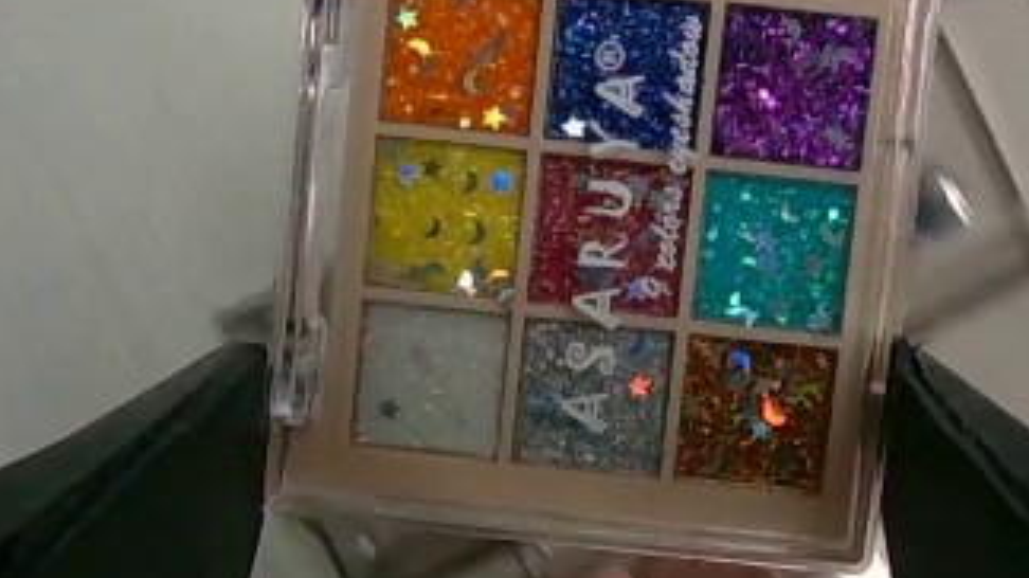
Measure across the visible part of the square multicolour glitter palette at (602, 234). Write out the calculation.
True size: about 7.1 cm
Endpoints: (298, 205), (901, 264)
Size in the image = sqrt((901 - 298)^2 + (264 - 205)^2) = 606 px
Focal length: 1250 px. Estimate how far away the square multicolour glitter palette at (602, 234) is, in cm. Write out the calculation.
Distance from the camera = focal length * true size / size in the image = 1250 * 7.1 / 606 = 14.6 cm
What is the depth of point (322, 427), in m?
0.144
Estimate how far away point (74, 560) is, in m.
0.091
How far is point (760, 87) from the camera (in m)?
0.146
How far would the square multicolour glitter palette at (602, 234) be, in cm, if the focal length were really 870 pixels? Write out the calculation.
Distance from the camera = focal length * true size / size in the image = 870 * 7.1 / 606 = 10.2 cm
